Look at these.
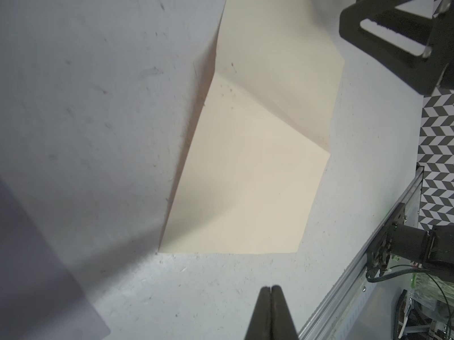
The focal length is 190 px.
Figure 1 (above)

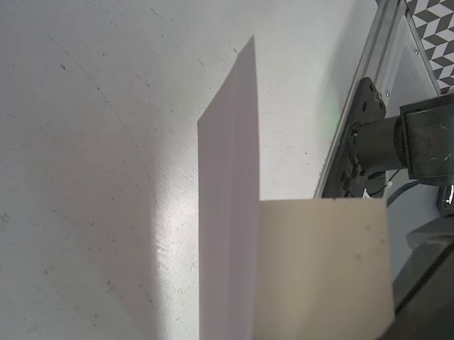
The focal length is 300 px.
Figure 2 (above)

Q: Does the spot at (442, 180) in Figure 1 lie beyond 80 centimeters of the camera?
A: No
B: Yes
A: A: No
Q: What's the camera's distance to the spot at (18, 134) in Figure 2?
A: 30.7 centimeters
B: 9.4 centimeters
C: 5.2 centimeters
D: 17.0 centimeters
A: D: 17.0 centimeters
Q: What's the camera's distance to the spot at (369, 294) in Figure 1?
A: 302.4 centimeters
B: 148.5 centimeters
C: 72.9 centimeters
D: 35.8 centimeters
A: D: 35.8 centimeters
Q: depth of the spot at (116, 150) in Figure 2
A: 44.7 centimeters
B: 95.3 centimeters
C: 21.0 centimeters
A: C: 21.0 centimeters
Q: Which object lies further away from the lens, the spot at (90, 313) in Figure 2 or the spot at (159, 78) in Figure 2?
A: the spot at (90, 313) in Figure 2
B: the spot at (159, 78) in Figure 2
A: B: the spot at (159, 78) in Figure 2
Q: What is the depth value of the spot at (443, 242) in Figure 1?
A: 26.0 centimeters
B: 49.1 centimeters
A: A: 26.0 centimeters
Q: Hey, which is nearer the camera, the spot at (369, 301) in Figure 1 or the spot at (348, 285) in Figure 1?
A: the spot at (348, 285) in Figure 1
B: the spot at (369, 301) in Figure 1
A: A: the spot at (348, 285) in Figure 1
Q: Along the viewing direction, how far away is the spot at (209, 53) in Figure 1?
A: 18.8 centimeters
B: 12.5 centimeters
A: B: 12.5 centimeters
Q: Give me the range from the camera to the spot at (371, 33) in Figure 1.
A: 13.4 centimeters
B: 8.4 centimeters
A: A: 13.4 centimeters
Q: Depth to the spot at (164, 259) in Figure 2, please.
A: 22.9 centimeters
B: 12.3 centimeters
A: A: 22.9 centimeters
